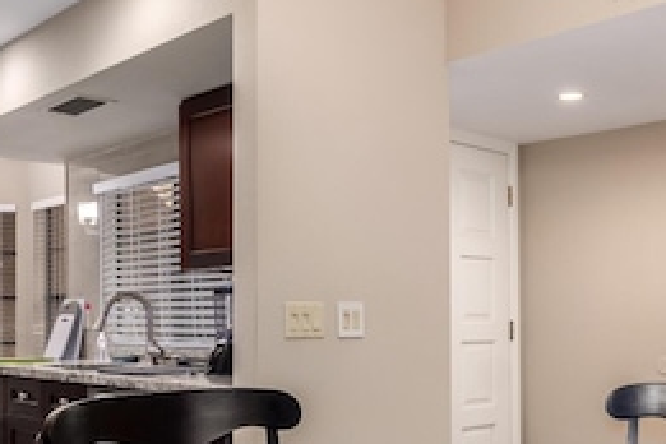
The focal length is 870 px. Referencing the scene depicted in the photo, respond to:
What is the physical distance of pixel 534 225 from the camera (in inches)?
191

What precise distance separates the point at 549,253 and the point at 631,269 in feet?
1.68

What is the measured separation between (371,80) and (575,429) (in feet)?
7.91

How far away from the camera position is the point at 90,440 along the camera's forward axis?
1.56 m

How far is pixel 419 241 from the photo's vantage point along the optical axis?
3262 mm

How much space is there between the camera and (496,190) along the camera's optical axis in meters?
4.83

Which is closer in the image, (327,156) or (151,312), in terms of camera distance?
(327,156)

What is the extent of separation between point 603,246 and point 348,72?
6.75 feet

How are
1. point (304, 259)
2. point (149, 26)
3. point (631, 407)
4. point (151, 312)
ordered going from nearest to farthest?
point (631, 407), point (304, 259), point (149, 26), point (151, 312)

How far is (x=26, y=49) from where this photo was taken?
4377 millimetres

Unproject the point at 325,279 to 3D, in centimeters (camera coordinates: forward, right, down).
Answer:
(293, -2, 20)

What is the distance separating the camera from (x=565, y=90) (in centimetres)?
377

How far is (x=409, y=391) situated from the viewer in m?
3.13

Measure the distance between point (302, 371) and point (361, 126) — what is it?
35.1 inches

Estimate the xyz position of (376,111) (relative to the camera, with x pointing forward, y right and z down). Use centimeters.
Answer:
(318, 16, -39)

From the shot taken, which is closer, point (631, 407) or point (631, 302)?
point (631, 407)

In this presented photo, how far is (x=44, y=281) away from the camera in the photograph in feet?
24.8

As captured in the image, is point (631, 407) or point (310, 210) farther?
point (310, 210)

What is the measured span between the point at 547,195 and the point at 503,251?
39cm

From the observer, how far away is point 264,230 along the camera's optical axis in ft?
9.13

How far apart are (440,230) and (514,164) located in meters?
1.72

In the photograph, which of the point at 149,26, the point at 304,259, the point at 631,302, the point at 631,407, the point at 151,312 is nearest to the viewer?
the point at 631,407

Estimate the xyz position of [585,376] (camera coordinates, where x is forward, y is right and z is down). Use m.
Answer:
(4.49, 1.35, 0.82)
